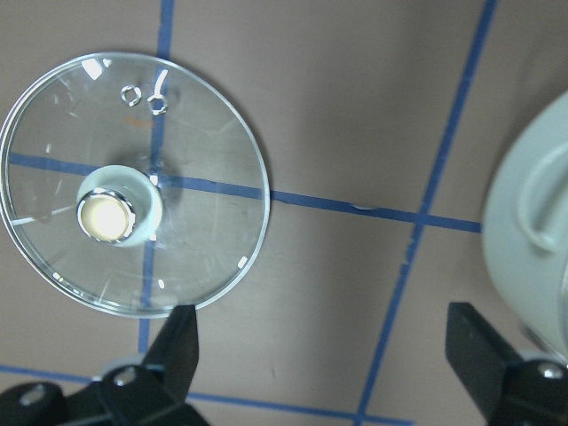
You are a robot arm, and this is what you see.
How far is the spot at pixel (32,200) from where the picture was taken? About 37.1 centimeters
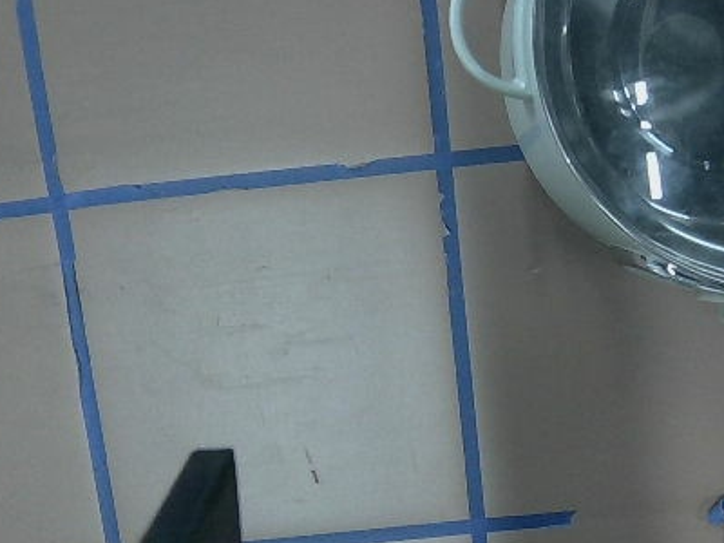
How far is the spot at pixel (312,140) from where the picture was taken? About 51.8 centimeters
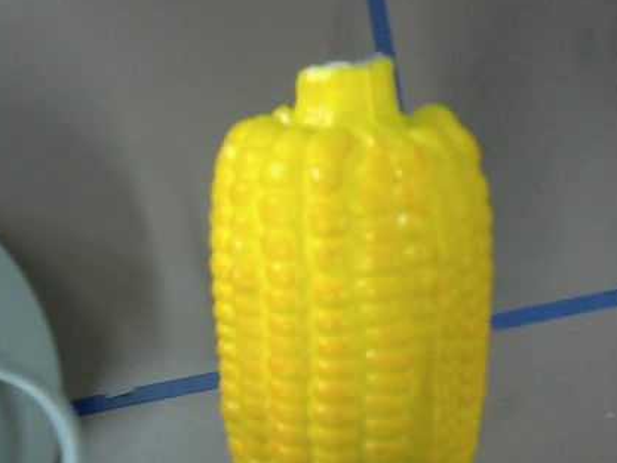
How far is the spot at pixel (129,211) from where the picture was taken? About 37.1 centimeters
